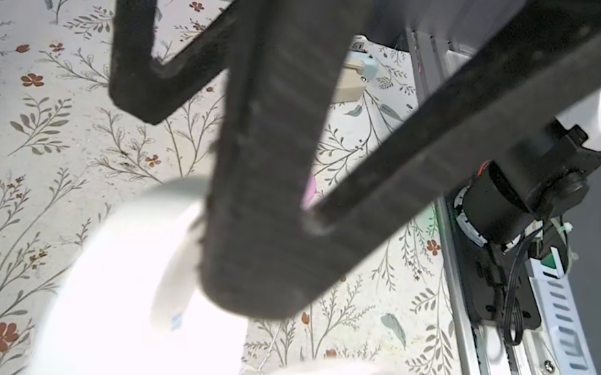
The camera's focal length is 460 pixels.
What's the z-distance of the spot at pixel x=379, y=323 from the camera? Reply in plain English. I'd estimate 37.6 cm.
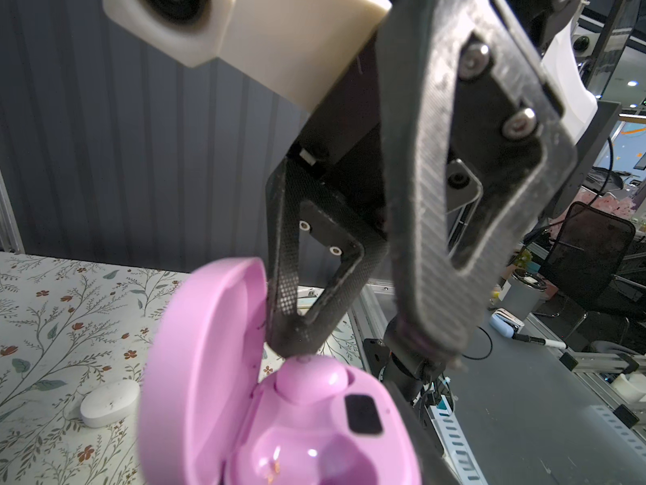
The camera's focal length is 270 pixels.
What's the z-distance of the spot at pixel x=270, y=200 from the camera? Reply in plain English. I'd estimate 11.4 cm.
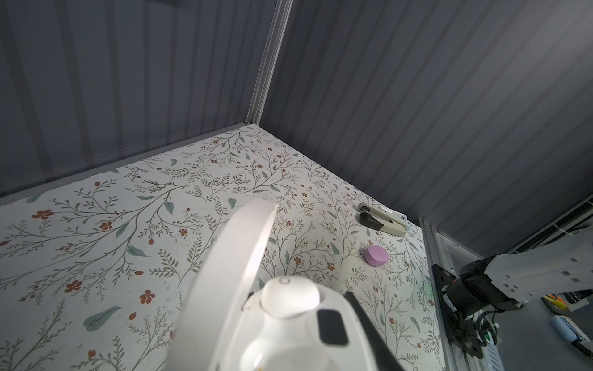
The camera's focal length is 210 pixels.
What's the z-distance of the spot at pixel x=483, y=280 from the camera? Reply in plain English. I'd estimate 41.0 cm.
